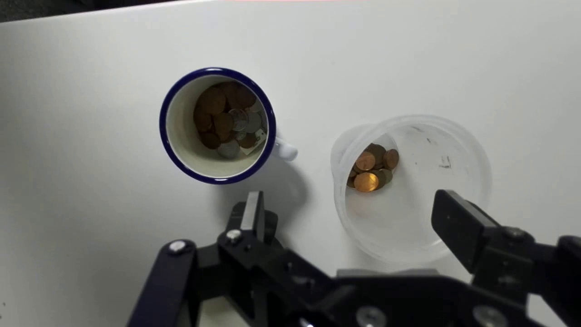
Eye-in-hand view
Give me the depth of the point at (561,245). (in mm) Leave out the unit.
114
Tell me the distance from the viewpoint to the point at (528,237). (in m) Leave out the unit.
0.114
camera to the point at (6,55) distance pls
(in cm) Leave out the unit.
31.3
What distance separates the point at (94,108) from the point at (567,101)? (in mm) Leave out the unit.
481
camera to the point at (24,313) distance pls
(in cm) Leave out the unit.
36.0
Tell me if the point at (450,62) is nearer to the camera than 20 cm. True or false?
false
